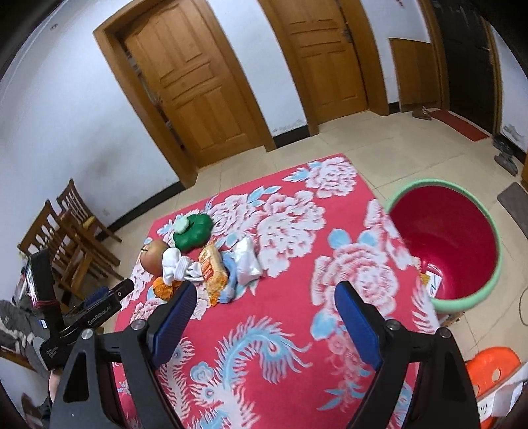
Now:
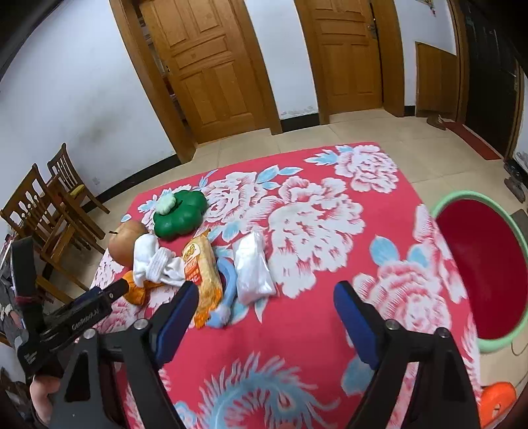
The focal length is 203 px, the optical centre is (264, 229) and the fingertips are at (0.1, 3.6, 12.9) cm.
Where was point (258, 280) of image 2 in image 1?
[249, 266]
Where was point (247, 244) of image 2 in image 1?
[241, 245]
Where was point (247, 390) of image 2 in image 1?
[247, 342]
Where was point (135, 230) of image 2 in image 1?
[160, 246]
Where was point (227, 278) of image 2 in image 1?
[230, 269]
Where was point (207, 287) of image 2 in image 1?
[217, 276]
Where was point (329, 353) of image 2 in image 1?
[301, 311]
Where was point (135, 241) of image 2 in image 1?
[162, 253]
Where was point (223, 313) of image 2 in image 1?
[229, 291]
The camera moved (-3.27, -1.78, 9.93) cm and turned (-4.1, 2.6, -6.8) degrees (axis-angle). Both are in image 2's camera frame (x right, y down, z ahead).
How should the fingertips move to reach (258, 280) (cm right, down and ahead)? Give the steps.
Same point in image 1: (249, 266)
Lens distortion: small
With the camera's turn undone = (249, 266) rotated by (4.1, -2.6, 6.8) degrees = (237, 249)
Shift in y = 249 − 280 = -31 px
Pixels from centre = 249 − 229 = 20 px
Depth = (focal length × move down − pixels from centre × move ahead) ÷ shift = (203 × (-1.78) − 20 × 9.93) ÷ (-31) = (-361.34 − 198.6) ÷ (-31) = -559.94 ÷ (-31) = 18.1 cm
Right of the camera = (x − centre x) × depth ÷ focal length = (258 − 264) × 18.1 ÷ 203 = -0.5 cm
Down from the camera = (y − centre y) × depth ÷ focal length = (280 − 229) × 18.1 ÷ 203 = 4.5 cm
From the fingertips = (right, down, depth) − fingertips = (-0.5, 4.5, 18.1) − (0.1, 3.6, 12.9) = (-0.6, 0.9, 5.2) cm
Between the fingers? no
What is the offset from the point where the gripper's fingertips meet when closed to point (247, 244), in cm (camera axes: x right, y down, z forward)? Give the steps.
Same point in image 1: (241, 245)
Lens distortion: small
With the camera's turn undone = (241, 245) rotated by (4.1, -2.6, 6.8) degrees = (231, 227)
Shift in y = 227 − 244 = -17 px
Pixels from centre = 227 − 229 = -2 px
Depth = (focal length × move down − pixels from centre × move ahead) ÷ shift = (203 × (-1.78) − (-2) × 9.93) ÷ (-17) = (-361.34 − (-19.86)) ÷ (-17) = -341.48 ÷ (-17) = 20.1 cm
Right of the camera = (x − centre x) × depth ÷ focal length = (247 − 264) × 20.1 ÷ 203 = -1.7 cm
Down from the camera = (y − centre y) × depth ÷ focal length = (244 − 229) × 20.1 ÷ 203 = 1.5 cm
From the fingertips = (right, down, depth) − fingertips = (-1.7, 1.5, 20.1) − (0.1, 3.6, 12.9) = (-1.8, -2.1, 7.2) cm
Between the fingers? no
